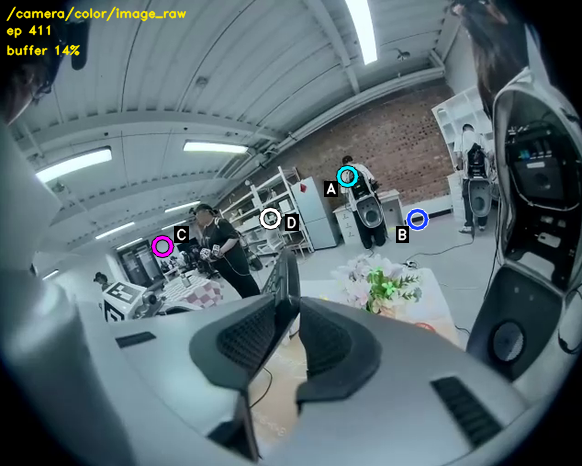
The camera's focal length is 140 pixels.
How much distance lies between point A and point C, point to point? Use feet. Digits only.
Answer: 22.0
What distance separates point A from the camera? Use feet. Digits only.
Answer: 6.3
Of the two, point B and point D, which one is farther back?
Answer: point D
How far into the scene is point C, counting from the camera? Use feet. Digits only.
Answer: 14.5
